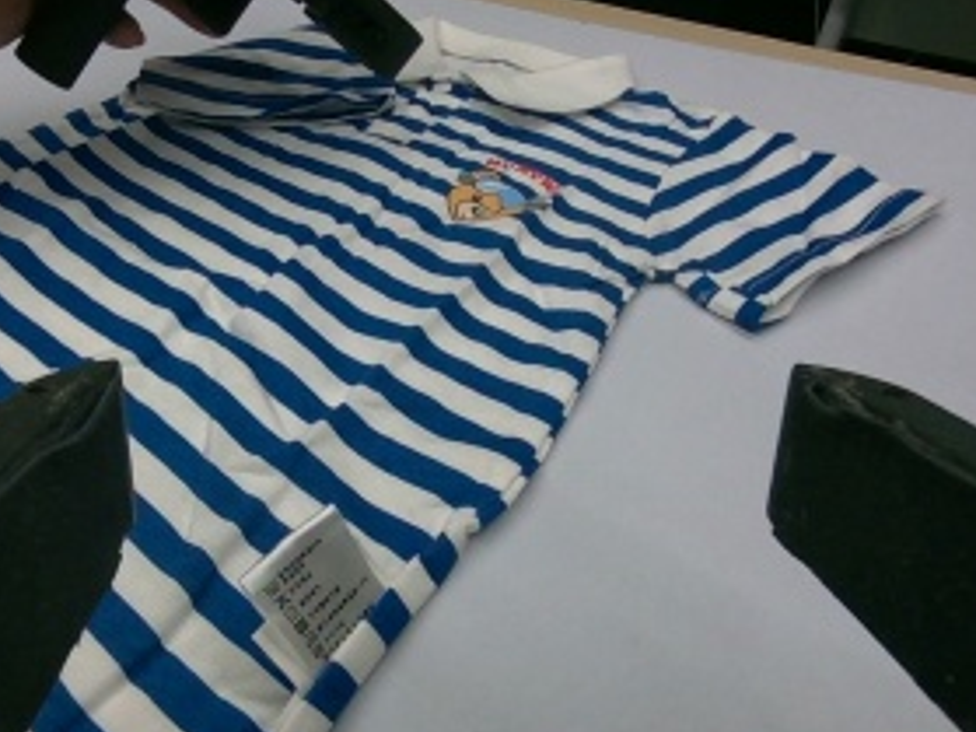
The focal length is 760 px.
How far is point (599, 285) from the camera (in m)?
0.244
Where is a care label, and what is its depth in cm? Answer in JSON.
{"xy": [320, 583], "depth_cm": 15.4}
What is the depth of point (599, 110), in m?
0.340
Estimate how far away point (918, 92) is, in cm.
35.2
